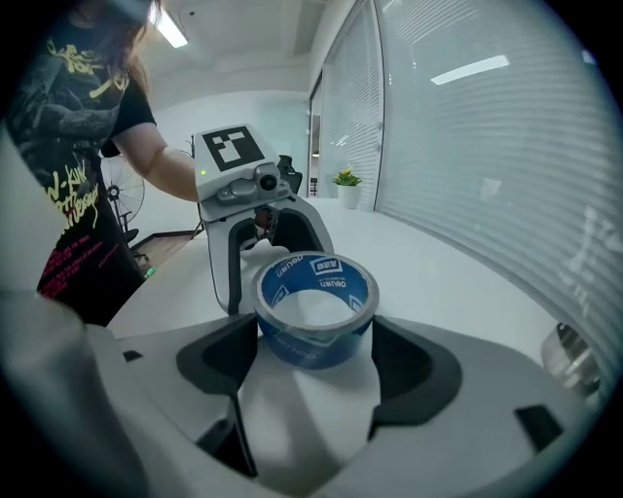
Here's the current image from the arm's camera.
1. From this vantage point, how far off is the roll at (317,307)? Use centimetres.
12.8 centimetres.
2. Distance from camera to the surface at (300,144): does it exceed 300 centimetres?
No.
3. hey which is further back, the surface at (235,279) or the surface at (413,244)
The surface at (413,244).
4. From the camera, how far is the surface at (432,202)? Use centimetres.
35.2 centimetres.
5. Would the surface at (345,187) be more than 40 centimetres from the camera in this shot?
Yes.
6. Which is nearer to us in this shot, the surface at (238,159) or the surface at (311,125)?
The surface at (238,159).
7. How far from the surface at (345,187) is the roll at (317,307)? Use centimetres.
54.9 centimetres.
